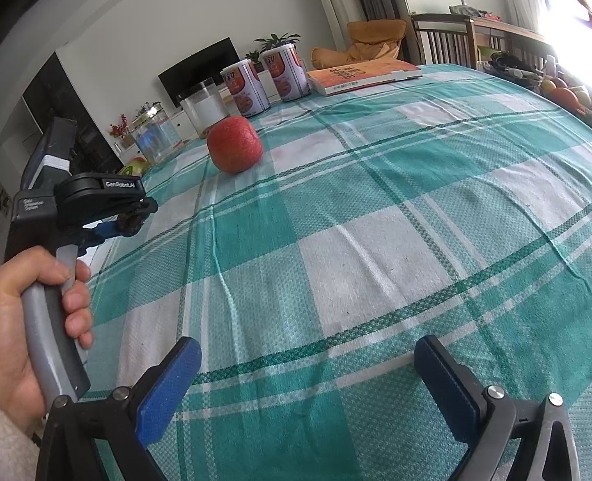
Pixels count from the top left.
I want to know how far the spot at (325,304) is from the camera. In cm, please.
That's 13.8 cm.

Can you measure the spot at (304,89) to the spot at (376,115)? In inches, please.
I'd say 9.1 in.

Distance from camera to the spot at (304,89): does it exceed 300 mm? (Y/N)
Y

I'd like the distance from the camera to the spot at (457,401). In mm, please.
The camera is 57 mm from the spot at (457,401).

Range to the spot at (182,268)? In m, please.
0.205 m.

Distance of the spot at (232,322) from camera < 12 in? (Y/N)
Y

